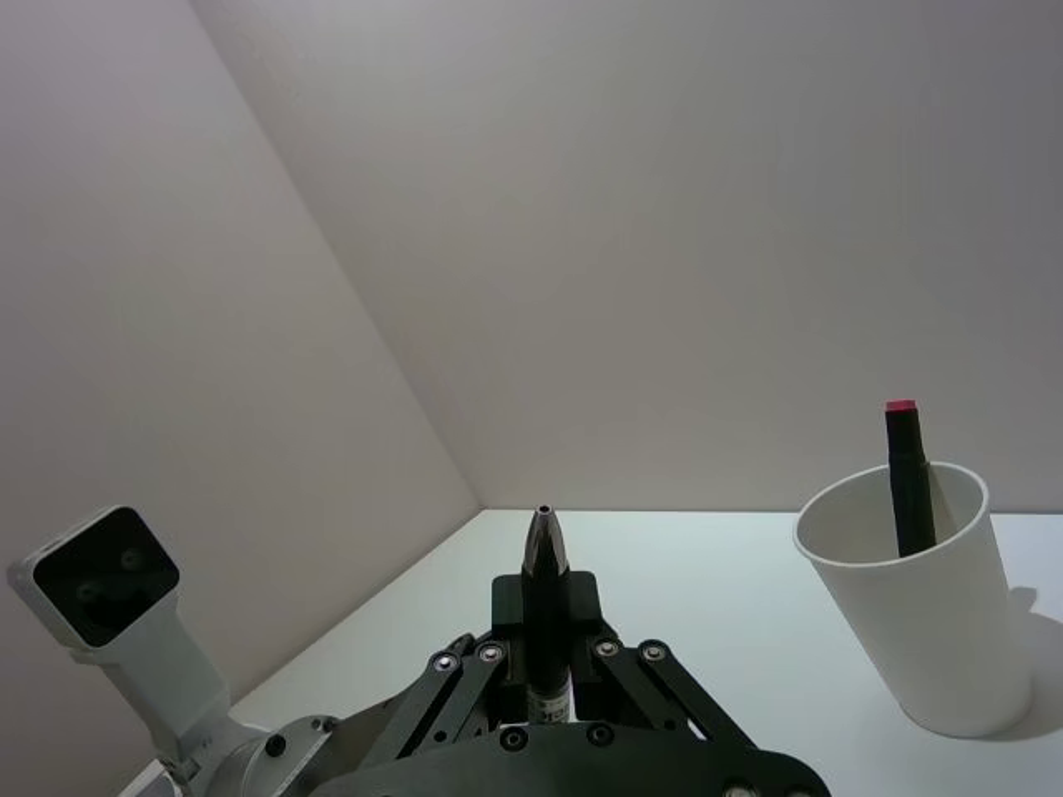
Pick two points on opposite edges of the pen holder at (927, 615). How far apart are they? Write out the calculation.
True size ≈ 13.2 cm
Edge pixels: (879, 467), (943, 735)
Size in pixels = √((943 − 879)² + (735 − 467)²) = 276 px
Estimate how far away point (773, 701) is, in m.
0.392
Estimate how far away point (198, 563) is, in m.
0.726
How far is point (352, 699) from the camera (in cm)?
63.6
